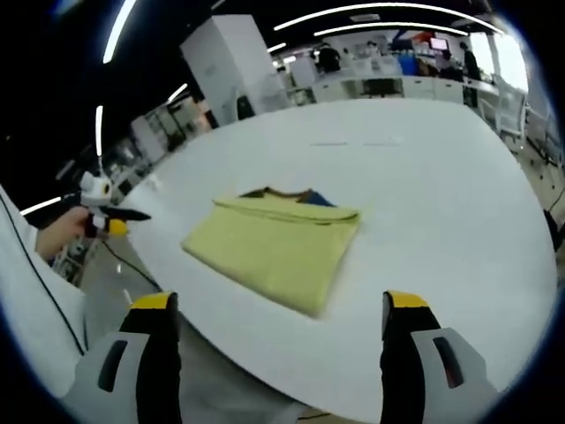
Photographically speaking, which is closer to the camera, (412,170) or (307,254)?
(307,254)

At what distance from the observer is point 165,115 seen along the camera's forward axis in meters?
5.53

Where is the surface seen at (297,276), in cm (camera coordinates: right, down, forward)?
(2.5, 8.7, 24.7)

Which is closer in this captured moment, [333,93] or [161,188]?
[161,188]

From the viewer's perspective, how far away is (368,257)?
0.24 metres

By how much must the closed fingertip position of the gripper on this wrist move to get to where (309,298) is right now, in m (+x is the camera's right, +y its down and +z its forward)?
(0.026, 0.051, 0.087)

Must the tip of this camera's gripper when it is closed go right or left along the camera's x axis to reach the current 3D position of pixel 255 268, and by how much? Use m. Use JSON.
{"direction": "left", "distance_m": 0.049}

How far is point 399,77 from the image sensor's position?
136.7cm

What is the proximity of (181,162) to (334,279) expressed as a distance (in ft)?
4.23

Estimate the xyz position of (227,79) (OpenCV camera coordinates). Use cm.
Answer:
(-85.2, -217.0, 241.8)

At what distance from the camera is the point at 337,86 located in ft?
6.10

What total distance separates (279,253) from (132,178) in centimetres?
619.2

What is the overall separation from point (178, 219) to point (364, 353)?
22.97 inches

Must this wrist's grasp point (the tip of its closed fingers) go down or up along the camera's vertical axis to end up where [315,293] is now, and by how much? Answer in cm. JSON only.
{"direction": "down", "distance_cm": 4.5}

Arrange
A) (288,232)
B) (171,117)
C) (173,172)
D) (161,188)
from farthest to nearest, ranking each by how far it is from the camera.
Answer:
(171,117) → (173,172) → (161,188) → (288,232)

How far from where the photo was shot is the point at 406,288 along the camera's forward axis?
7.31 inches

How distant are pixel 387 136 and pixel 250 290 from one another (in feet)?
1.78

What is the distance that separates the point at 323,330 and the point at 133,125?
7705 mm

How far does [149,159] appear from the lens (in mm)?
5443

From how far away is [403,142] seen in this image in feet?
1.35

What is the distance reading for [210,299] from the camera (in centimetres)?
28.4

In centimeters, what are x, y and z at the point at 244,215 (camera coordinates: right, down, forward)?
(-7.6, 0.7, 40.7)

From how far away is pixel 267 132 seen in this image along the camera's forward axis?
85.7 cm

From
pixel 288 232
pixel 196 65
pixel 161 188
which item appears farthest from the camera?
pixel 196 65

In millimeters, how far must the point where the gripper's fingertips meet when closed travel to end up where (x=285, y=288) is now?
121

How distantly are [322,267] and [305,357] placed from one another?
12.3 cm

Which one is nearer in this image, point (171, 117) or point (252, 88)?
point (252, 88)
